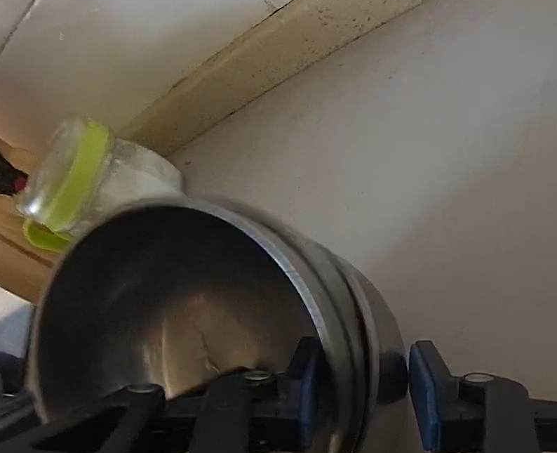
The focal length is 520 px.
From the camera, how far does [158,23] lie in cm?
32.9

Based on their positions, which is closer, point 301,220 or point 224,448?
point 224,448

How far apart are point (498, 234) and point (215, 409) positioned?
146 mm

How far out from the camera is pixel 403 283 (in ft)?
0.700

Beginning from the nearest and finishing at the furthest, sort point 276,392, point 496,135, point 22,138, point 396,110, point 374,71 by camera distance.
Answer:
1. point 276,392
2. point 496,135
3. point 396,110
4. point 374,71
5. point 22,138

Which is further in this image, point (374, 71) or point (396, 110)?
point (374, 71)

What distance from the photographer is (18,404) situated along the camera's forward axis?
20.7cm

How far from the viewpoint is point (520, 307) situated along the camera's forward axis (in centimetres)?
17.1

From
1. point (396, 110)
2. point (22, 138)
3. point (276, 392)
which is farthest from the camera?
point (22, 138)

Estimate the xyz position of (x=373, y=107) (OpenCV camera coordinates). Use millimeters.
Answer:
(50, -64, 273)

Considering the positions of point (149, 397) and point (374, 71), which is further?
point (374, 71)

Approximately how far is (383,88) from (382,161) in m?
0.049

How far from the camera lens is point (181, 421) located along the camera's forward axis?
89mm

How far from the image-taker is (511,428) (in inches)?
2.84

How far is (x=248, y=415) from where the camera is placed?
83 mm

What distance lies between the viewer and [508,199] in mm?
193

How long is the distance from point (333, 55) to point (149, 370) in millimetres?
228

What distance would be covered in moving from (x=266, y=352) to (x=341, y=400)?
60 millimetres

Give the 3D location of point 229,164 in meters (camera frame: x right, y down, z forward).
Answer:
(-0.034, -0.041, 0.352)

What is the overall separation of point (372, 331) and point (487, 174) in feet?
0.367

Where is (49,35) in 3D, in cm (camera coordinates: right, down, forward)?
(-17.1, -13.6, 33.7)

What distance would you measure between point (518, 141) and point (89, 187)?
0.252 meters

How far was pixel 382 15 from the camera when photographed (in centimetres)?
29.5
